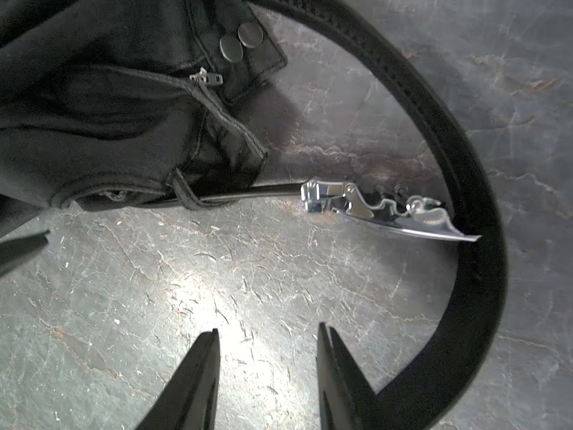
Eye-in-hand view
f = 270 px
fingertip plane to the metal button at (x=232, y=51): 14cm
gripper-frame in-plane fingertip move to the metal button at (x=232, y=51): left: 2cm, up: 9cm
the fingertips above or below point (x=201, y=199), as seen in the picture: below
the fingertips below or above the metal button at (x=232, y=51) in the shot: below
